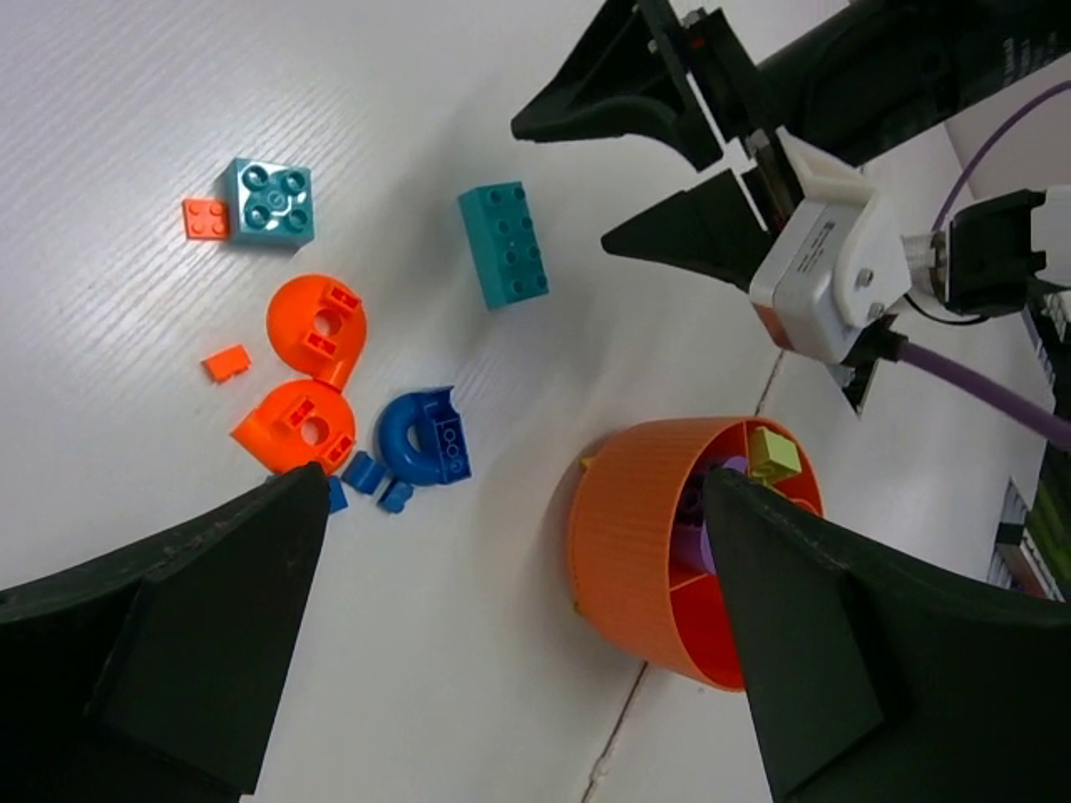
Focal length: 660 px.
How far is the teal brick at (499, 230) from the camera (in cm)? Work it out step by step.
Physical size ~ 6.1 cm
Endpoints: (488, 186), (518, 299)
Size in pixels = sqrt((518 - 488)**2 + (299 - 186)**2) = 117 px
Distance = focal length * physical size / size in pixels = 660 * 6.1 / 117 = 34.4 cm
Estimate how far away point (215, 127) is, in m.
0.282
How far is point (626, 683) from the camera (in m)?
0.425
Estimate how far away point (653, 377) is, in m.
0.450
